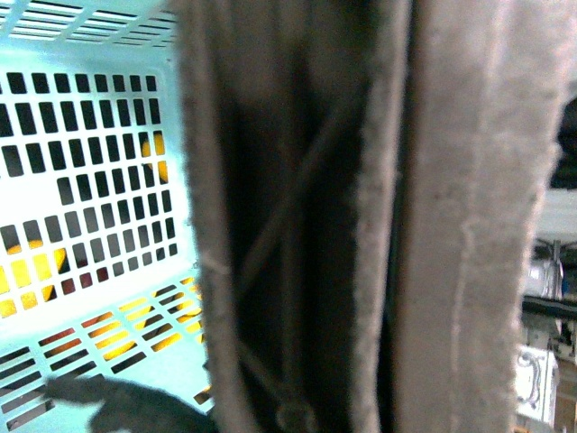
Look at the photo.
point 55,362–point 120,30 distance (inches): 9.3
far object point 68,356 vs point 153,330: point 153,330
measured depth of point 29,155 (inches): 10.0
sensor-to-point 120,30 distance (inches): 8.8
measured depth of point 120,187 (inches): 12.1
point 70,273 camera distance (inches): 11.6
